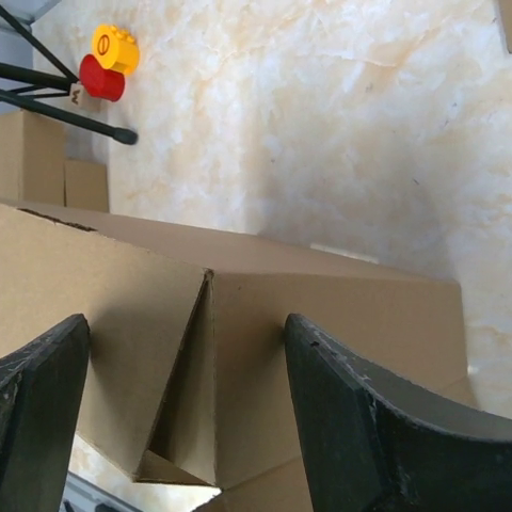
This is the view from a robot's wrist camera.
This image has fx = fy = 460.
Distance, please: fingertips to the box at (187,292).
about 2.2 cm
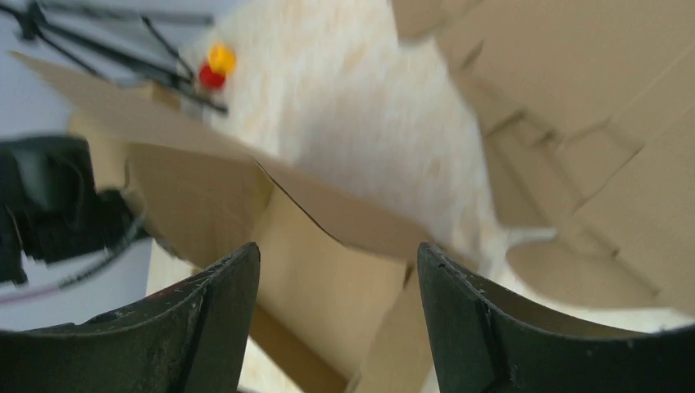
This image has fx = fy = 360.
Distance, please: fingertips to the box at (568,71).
about 26.4 cm
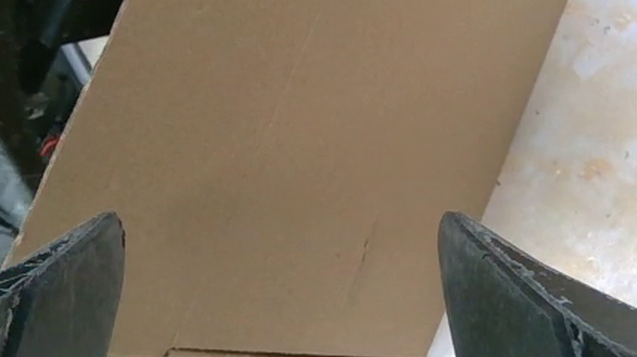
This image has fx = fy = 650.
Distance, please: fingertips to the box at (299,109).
about 6.0 cm
